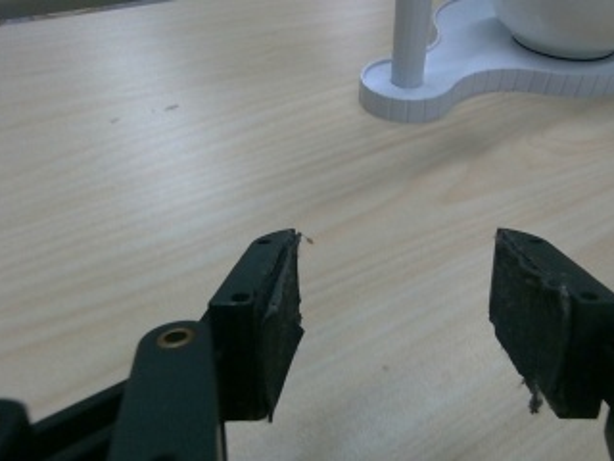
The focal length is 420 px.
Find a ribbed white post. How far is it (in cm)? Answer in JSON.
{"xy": [407, 72], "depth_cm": 24.4}
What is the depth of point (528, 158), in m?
0.224
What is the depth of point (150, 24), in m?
0.346
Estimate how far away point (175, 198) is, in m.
0.195
